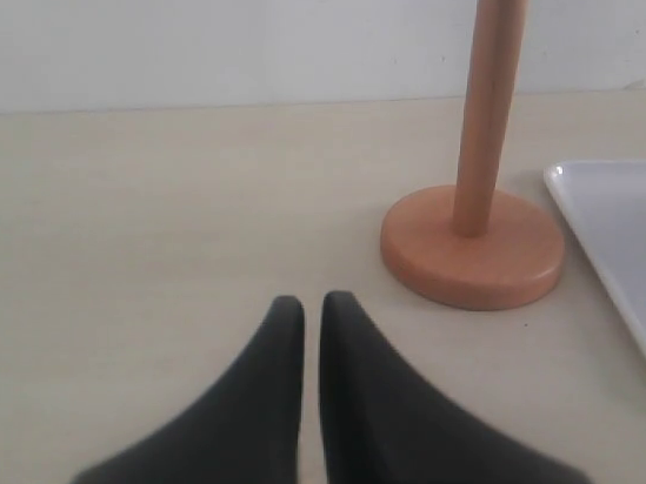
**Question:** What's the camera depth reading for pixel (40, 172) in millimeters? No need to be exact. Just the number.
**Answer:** 547

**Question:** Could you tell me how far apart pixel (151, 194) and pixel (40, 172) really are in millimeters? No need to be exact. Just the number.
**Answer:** 126

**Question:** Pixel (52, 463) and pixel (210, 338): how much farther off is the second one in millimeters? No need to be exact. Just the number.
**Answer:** 65

